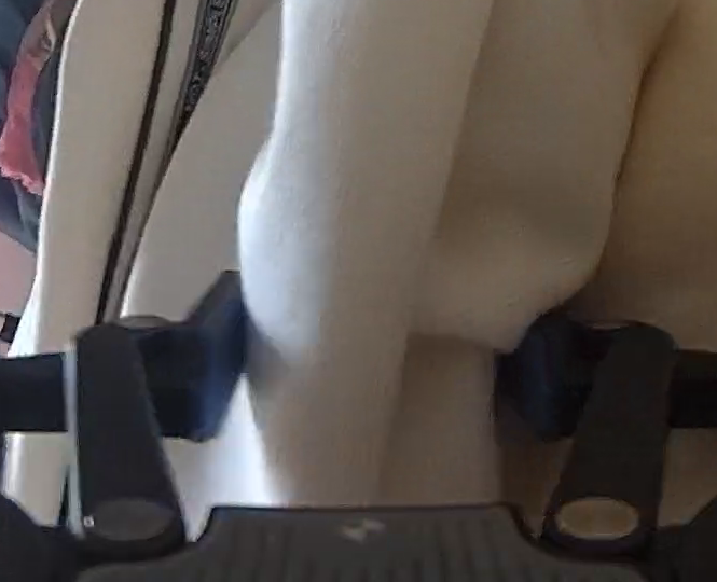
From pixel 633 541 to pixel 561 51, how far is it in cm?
7.5

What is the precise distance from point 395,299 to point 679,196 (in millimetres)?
55

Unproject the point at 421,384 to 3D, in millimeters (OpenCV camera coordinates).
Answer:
(9, 13, 113)

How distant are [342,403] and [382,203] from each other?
27mm

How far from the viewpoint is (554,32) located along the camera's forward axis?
4.35 inches

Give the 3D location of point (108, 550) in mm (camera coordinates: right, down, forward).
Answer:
(-20, 22, 62)

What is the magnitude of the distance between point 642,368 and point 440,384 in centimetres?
3.3

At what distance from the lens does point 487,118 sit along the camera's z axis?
0.112 m

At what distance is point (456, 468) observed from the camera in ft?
0.377

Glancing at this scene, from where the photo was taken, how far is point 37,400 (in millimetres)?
96

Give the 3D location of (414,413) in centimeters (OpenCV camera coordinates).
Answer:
(0.8, 1.7, 11.3)

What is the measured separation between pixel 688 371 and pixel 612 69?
0.162ft

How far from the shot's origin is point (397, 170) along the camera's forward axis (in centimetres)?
10.5

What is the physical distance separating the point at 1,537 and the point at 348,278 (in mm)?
59

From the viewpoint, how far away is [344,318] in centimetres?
10.6

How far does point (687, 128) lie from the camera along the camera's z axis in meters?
0.125

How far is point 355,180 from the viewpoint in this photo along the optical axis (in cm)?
10.5

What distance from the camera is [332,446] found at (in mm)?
108
